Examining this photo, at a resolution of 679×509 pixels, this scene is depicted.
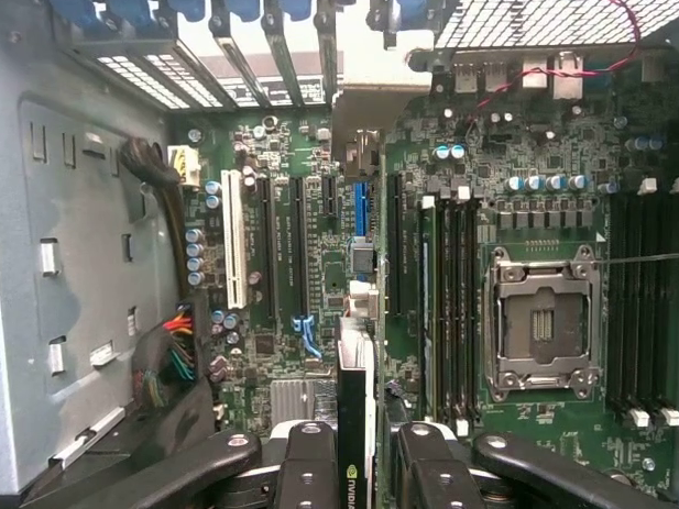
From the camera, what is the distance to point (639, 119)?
275 millimetres

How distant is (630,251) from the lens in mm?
277

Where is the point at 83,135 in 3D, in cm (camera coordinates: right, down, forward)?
(-11.1, -5.1, 18.6)

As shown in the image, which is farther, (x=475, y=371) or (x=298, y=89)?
(x=475, y=371)

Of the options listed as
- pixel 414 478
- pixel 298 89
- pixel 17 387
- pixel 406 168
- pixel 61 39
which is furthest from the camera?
pixel 406 168

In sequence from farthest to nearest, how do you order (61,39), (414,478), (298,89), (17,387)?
(298,89), (61,39), (17,387), (414,478)

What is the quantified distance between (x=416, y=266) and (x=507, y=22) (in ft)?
0.467

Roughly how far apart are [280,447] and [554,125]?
0.261 meters

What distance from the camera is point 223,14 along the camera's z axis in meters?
0.163

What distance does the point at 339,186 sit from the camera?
0.278 m

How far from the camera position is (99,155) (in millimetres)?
200

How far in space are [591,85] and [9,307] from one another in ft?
1.054

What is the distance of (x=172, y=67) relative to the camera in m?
0.196

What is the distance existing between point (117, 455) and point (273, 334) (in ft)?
0.413

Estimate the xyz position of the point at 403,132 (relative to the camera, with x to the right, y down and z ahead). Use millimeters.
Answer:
(40, -77, 276)

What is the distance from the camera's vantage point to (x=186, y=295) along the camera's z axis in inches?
11.05

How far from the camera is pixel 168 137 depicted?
27.5cm

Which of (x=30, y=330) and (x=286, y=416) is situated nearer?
(x=30, y=330)

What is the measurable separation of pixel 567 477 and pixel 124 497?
0.086m

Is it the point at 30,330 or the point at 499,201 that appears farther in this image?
the point at 499,201

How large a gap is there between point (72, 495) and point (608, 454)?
1.031ft

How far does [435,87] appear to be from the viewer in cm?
26.7

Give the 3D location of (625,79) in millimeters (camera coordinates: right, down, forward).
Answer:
(178, -109, 269)
